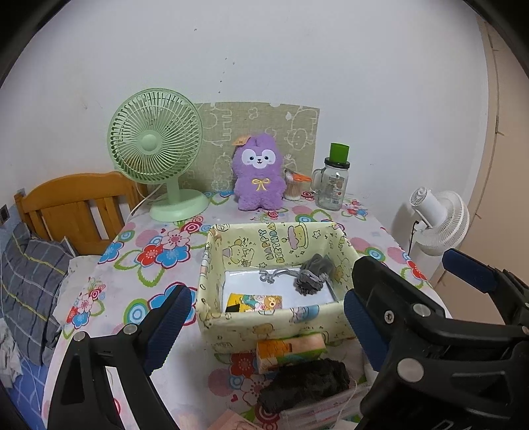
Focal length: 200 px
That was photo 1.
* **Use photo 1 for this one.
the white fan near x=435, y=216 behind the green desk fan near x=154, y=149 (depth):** 9.3 inches
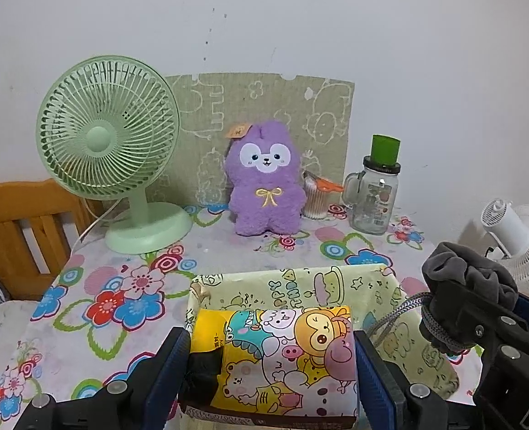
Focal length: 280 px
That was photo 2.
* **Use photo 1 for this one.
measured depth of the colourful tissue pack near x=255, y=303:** 10.0 inches
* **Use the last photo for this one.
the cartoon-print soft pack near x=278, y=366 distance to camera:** 3.6 inches
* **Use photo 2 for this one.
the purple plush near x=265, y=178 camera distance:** 19.0 inches
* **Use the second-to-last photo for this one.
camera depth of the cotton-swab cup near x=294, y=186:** 22.7 inches
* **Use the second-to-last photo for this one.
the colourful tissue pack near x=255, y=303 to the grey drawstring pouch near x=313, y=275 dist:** 3.6 inches
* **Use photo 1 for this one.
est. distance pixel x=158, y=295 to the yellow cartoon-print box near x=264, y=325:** 8.2 inches
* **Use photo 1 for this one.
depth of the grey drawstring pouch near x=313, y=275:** 11.0 inches
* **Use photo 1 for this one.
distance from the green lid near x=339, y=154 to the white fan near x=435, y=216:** 19.2 inches
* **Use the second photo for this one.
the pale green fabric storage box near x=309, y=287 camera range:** 10.3 inches
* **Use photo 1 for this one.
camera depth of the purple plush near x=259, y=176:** 20.0 inches
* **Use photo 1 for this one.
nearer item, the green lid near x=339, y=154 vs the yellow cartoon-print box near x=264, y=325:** the yellow cartoon-print box
